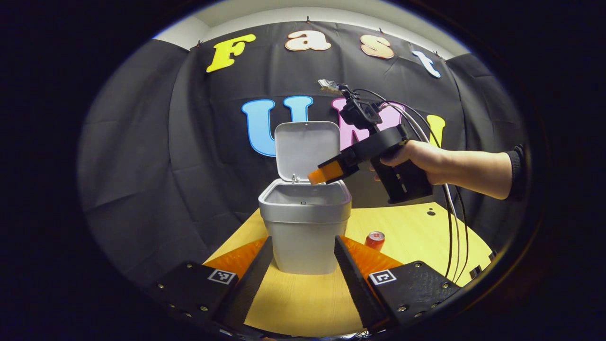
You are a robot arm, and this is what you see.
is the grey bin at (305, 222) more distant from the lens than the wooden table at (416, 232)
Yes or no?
no
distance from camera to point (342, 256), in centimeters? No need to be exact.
11 centimeters
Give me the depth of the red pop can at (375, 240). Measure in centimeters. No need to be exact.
40 centimeters
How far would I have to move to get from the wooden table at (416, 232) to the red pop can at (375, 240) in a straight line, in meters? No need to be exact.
0.32 meters
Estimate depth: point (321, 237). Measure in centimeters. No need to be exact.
31 centimeters
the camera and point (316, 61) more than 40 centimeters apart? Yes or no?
yes
